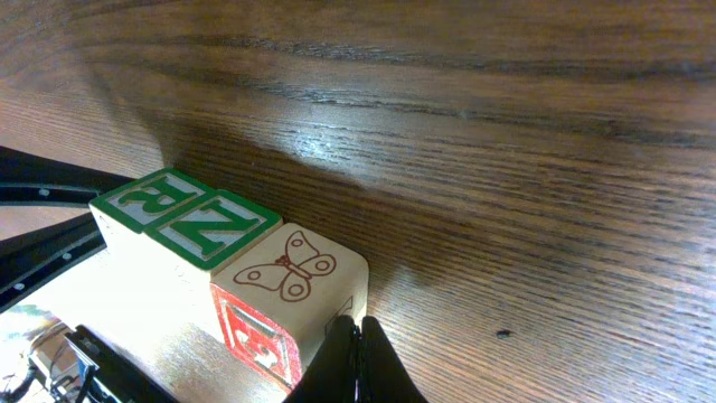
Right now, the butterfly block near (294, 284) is 2 centimetres from the gripper tips.
